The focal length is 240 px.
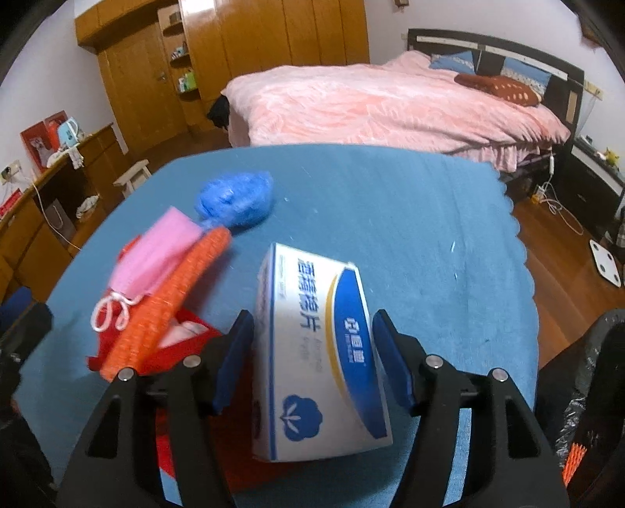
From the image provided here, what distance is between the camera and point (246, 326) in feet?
0.328

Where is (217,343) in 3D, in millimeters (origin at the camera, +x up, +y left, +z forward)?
(-33, 37, 82)

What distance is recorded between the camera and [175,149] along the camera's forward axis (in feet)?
7.312

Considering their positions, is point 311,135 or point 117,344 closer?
point 117,344

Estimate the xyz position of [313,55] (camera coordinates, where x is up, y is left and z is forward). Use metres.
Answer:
(2.517, 0.007, 2.212)

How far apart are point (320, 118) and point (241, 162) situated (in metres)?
0.230

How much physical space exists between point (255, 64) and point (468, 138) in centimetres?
270.8

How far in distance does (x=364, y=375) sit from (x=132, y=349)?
10.8 centimetres

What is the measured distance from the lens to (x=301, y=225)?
0.702 ft

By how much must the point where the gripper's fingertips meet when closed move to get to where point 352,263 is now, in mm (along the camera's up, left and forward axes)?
(32, -28, 49)

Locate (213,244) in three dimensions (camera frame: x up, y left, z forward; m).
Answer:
(0.008, 0.068, 0.153)

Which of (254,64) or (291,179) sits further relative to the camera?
(254,64)

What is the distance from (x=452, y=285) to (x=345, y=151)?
0.780ft

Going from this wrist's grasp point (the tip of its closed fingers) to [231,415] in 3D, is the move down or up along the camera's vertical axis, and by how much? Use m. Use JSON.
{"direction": "down", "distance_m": 0.033}

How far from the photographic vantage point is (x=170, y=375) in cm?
6.1

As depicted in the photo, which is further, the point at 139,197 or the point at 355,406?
the point at 139,197

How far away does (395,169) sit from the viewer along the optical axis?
0.267 m

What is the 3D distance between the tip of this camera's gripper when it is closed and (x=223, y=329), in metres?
0.068

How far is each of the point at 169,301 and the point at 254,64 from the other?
306.5cm

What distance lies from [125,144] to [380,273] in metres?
3.879

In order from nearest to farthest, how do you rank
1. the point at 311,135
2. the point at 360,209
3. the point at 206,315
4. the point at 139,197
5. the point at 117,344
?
the point at 117,344 → the point at 206,315 → the point at 360,209 → the point at 139,197 → the point at 311,135

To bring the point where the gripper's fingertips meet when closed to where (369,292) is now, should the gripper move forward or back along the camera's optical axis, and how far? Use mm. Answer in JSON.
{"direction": "forward", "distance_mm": 30}

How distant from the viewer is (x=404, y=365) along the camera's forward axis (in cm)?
7.3

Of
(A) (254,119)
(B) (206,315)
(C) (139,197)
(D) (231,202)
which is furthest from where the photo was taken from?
(A) (254,119)

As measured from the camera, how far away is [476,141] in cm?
53.7

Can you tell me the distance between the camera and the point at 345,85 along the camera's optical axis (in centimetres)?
51.0

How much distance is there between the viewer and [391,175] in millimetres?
257
